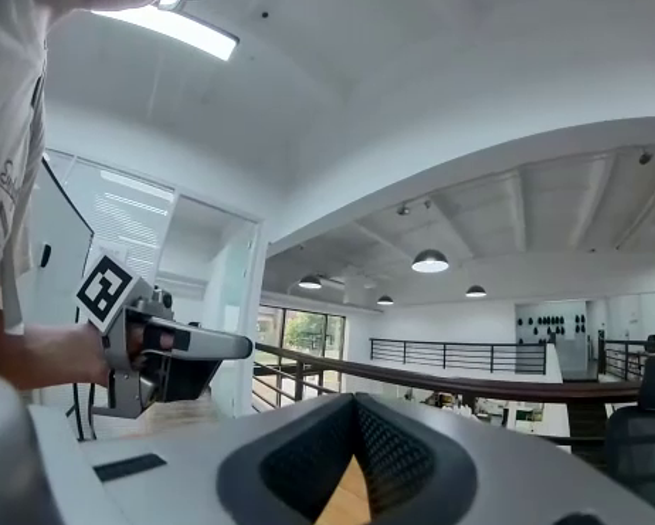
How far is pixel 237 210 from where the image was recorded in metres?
2.38

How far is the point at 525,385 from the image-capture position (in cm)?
55.1

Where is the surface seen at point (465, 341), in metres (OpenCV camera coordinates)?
(4.135, 2.317, 5.311)

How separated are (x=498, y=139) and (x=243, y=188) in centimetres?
250.9

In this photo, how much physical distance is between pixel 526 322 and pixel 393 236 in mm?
4974

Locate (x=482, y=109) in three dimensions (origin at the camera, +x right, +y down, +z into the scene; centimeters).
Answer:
(90.3, -98.3, 98.4)

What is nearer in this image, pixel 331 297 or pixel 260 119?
pixel 260 119

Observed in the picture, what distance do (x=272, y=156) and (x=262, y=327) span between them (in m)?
4.81

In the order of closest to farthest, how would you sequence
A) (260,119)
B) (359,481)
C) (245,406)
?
(359,481), (245,406), (260,119)

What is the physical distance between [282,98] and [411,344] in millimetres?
6951

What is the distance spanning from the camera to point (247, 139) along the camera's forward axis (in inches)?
104.37

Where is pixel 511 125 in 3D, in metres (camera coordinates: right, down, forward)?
(0.944, -0.786, 0.817)

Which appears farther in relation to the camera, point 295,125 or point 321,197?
point 295,125

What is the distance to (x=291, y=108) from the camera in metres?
2.37

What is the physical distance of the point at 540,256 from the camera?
418.8 centimetres

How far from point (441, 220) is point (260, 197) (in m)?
3.57

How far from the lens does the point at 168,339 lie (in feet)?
0.59

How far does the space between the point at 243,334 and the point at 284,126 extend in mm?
2587

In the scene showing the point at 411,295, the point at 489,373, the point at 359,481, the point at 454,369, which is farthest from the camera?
the point at 411,295

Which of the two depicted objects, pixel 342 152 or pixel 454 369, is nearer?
pixel 342 152

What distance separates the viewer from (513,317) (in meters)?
4.59

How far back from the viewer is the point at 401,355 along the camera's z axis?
631.4cm

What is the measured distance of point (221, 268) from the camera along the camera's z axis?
8.808 feet
